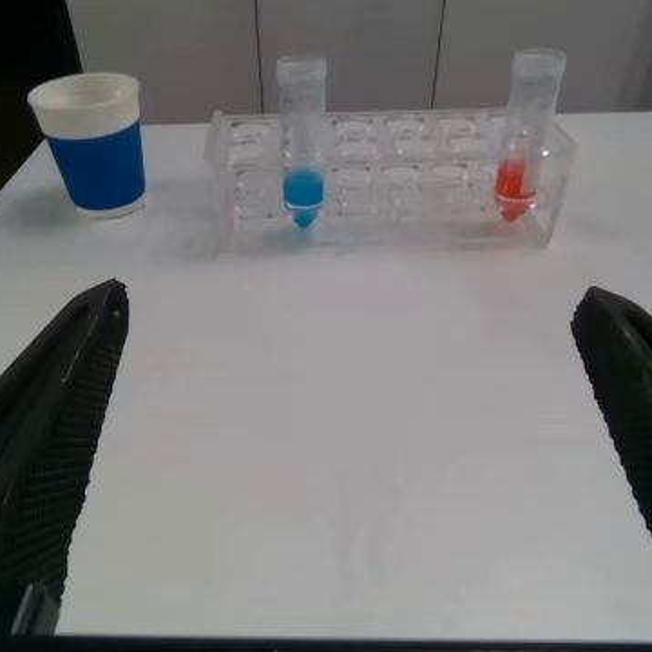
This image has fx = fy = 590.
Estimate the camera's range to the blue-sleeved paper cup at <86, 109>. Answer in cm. 39.7
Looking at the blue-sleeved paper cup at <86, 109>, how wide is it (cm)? 6.3
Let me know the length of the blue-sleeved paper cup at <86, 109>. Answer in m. 0.107
